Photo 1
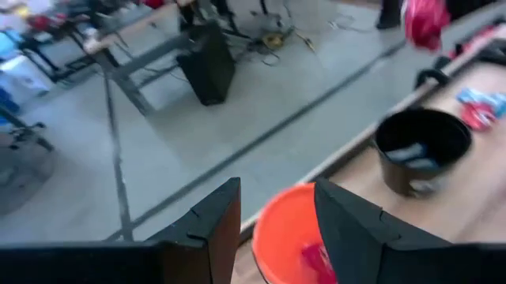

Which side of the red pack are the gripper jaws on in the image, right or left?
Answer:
left
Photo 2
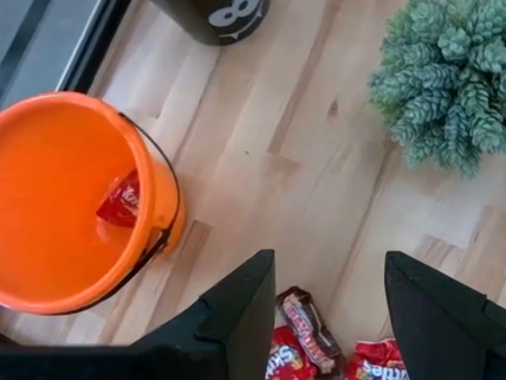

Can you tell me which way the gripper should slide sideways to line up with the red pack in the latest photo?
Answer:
right
